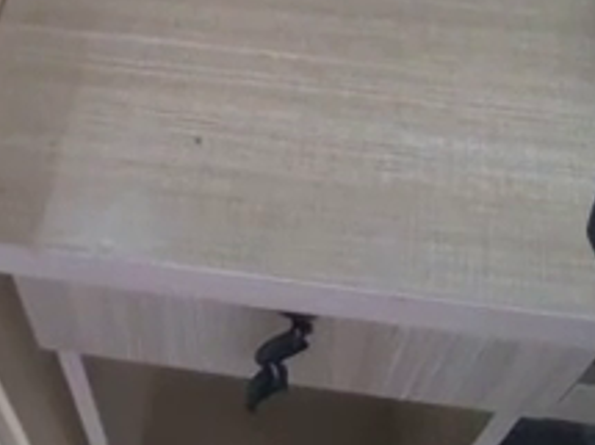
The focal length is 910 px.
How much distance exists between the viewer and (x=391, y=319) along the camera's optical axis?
0.368 metres

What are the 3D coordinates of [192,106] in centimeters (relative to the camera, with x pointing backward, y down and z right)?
(-39.0, -5.0, -4.7)

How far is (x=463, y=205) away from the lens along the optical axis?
37.7cm

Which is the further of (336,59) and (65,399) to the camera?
(65,399)

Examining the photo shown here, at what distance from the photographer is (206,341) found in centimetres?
42.2

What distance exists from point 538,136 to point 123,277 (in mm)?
184

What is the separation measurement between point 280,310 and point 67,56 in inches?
5.85

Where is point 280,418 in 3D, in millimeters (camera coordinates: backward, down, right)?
(-871, 190, -20)

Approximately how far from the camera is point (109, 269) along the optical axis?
1.149ft

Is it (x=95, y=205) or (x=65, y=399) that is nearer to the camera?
(x=95, y=205)

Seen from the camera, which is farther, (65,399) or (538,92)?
(65,399)

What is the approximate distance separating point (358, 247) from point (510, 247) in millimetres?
59

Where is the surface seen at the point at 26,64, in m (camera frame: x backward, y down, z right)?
(-0.393, -0.071, -0.123)

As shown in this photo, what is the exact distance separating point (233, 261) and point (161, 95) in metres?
0.089

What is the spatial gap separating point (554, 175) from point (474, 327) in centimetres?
7.4

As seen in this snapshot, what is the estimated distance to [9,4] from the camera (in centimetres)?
41.3

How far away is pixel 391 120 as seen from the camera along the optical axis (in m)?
0.398

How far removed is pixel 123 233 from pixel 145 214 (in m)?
0.013

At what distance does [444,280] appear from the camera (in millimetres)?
357

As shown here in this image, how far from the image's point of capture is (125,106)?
0.386 m

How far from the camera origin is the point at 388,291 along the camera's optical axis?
0.351 meters
